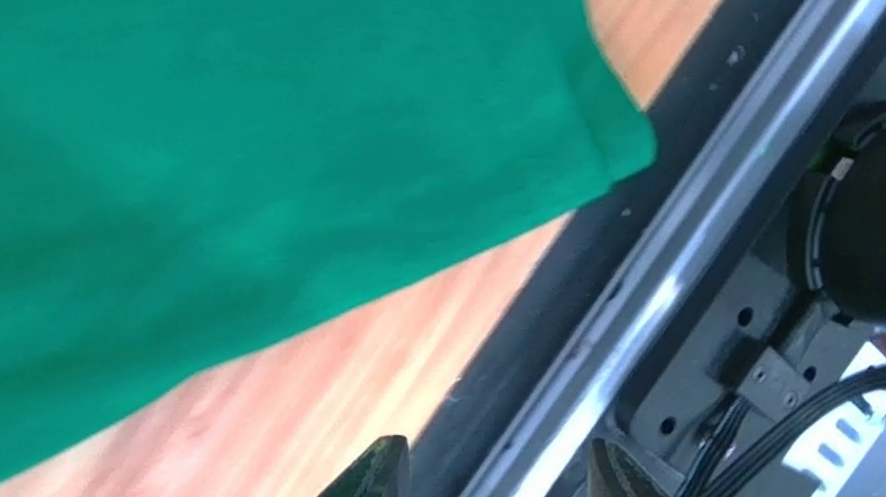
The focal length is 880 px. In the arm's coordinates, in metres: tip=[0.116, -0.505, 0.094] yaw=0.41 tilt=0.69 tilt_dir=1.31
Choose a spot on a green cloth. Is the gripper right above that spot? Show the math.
Green cloth: pixel (78, 111)
Where the gripper would land: (349, 324)
Gap right in the image ≈ -0.054 m
Gap up in the image ≈ 0.054 m
Image right, in the arm's axes = (cos(yaw), sin(yaw)) = (cos(0.41), sin(0.41)) = (0.917, 0.399)
Image up, in the arm's axes = (-sin(yaw), cos(yaw)) = (-0.399, 0.917)
Move = gap right · image right + gap up · image up = -0.054 · (0.917, 0.399) + 0.054 · (-0.399, 0.917) = (-0.071, 0.028) m
New position = tip + move = (0.116, -0.505) + (-0.071, 0.028) = (0.045, -0.477) m
Length of the move = √((-0.071)² + 0.028²) = 0.076 m
Lined up (within 0.02 m)? 0.076 ≥ 0.02, so no
